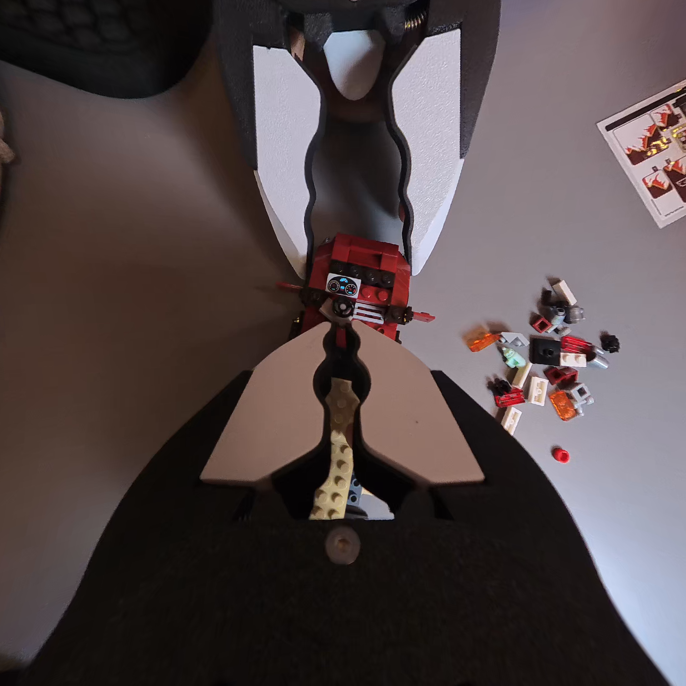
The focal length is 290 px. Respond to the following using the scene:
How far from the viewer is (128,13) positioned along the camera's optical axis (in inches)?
6.49

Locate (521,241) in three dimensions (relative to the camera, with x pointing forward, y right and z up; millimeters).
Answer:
(187, 116, 66)

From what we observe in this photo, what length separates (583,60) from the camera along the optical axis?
0.202 meters

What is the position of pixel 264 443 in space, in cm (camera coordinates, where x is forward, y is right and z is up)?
(7.1, -1.9, -2.5)

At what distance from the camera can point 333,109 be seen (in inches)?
6.14

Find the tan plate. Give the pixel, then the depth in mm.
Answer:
(339, 464), 149 mm

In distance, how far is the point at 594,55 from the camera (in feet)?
0.666

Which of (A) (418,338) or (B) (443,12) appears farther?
(A) (418,338)

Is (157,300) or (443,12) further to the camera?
(157,300)

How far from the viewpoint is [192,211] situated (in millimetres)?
177

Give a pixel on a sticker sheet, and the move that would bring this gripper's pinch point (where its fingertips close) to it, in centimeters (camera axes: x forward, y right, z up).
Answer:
[653, 148], offset (5.5, 21.5, 12.6)

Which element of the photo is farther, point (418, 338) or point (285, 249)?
point (418, 338)

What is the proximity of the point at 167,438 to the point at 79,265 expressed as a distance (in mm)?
114

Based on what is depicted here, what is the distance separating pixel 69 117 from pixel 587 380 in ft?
1.183

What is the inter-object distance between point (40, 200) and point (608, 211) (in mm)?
358

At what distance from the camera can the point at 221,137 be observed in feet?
0.597

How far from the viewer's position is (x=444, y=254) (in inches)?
7.23

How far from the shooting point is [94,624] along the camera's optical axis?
4.4 centimetres

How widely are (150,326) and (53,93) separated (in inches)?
6.25

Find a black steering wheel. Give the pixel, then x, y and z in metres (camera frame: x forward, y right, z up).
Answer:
[341,307], at (0.136, -0.001, 0.017)
